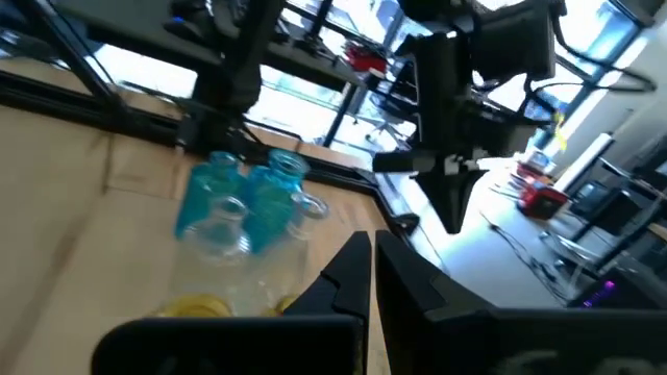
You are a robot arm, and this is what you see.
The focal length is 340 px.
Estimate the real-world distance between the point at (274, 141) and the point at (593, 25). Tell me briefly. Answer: About 5.25 meters, straight-line.
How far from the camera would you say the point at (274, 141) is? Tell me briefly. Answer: Estimated at 0.77 meters.
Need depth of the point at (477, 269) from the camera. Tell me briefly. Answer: Around 2.61 meters.
